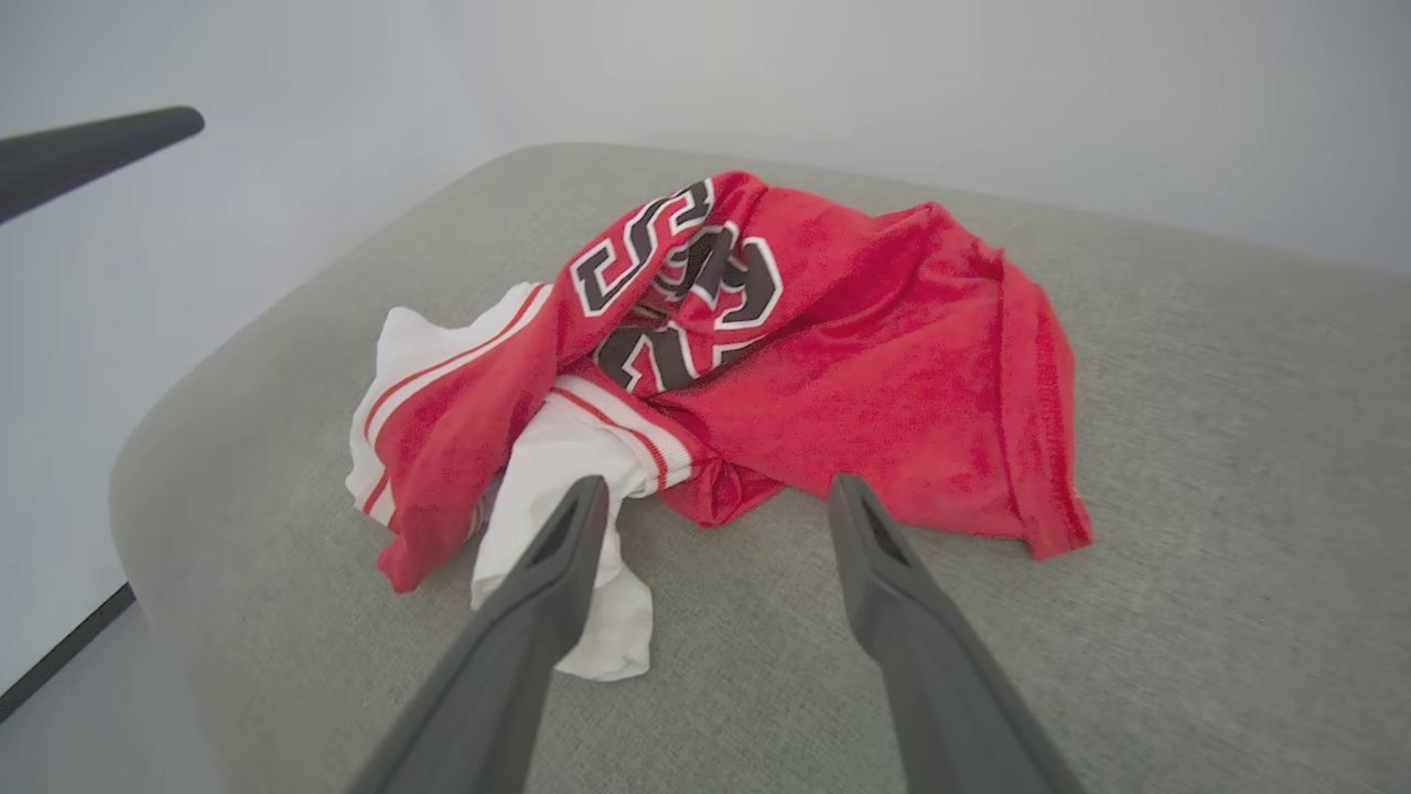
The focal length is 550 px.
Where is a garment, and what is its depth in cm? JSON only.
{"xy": [820, 340], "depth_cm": 20.7}
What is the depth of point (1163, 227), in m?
0.29
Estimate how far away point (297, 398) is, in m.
0.33
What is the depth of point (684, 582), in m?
0.20
